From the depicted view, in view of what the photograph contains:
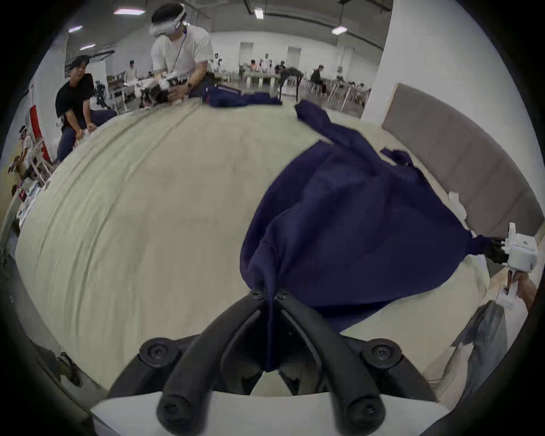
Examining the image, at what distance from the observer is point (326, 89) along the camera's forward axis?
486.7 centimetres

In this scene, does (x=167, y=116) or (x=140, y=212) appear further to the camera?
(x=167, y=116)

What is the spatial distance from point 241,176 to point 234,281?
6.70 inches

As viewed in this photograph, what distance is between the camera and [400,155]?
1.428 feet

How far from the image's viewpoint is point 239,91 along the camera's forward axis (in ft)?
2.11

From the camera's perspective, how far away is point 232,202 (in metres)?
0.22

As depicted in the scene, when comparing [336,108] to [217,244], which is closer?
[217,244]

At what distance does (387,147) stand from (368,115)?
0.94m

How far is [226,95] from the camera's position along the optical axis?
1.747ft

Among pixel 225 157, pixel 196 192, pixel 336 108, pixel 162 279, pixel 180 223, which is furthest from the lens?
pixel 336 108

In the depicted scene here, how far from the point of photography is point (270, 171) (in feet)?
0.92

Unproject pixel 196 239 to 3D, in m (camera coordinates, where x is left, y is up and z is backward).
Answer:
(0.093, -0.026, -0.180)

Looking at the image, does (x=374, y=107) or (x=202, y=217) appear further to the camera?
(x=374, y=107)

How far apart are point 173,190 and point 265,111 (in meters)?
0.50

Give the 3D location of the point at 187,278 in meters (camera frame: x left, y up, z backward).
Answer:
(0.093, -0.064, -0.152)

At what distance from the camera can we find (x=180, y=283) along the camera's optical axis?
147 mm

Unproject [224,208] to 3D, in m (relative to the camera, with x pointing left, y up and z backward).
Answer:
(0.066, 0.013, -0.215)

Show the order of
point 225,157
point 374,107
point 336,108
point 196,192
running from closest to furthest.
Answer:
point 196,192
point 225,157
point 374,107
point 336,108

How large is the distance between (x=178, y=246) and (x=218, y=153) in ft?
0.69

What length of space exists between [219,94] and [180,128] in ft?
0.99

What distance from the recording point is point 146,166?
0.26 m

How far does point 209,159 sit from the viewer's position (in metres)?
0.28

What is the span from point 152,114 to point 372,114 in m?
1.60
